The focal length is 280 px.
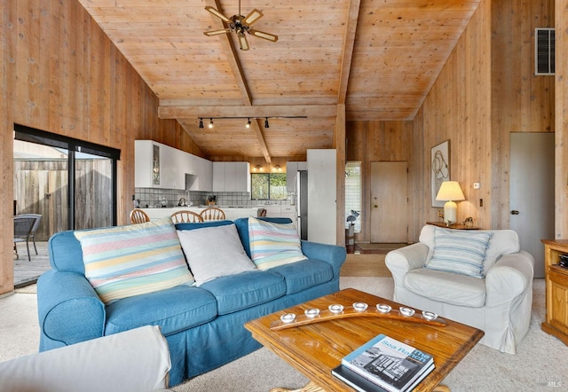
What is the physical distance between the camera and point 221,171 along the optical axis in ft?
24.7

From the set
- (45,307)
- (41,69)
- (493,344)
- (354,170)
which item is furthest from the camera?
(354,170)

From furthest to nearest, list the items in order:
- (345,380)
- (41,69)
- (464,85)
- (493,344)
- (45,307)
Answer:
(464,85) > (41,69) > (493,344) > (45,307) > (345,380)

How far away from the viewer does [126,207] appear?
469cm

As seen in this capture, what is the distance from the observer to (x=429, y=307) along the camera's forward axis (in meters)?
2.20

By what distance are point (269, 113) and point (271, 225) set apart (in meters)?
3.53

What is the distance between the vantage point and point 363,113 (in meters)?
6.05

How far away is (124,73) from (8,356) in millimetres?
4284

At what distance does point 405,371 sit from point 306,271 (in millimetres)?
1285

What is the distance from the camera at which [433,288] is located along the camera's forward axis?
2.12m

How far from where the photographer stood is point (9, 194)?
2930mm

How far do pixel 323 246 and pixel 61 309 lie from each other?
1.93 meters

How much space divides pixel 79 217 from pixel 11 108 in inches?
65.6

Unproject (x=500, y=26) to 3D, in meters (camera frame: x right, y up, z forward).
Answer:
(2.77, 2.18, 3.54)

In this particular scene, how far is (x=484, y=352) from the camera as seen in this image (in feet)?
6.14

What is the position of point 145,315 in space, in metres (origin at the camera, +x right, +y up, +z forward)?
(-0.72, -0.63, 1.45)

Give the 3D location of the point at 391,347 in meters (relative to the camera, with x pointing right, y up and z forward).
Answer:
(0.43, -0.60, 1.09)

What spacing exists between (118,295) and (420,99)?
5968 millimetres

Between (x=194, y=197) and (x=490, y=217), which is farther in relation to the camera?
(x=194, y=197)

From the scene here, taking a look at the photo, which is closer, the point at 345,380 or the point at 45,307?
the point at 345,380

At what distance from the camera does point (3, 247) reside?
2.88m

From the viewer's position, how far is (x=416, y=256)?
246 centimetres

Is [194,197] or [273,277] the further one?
[194,197]
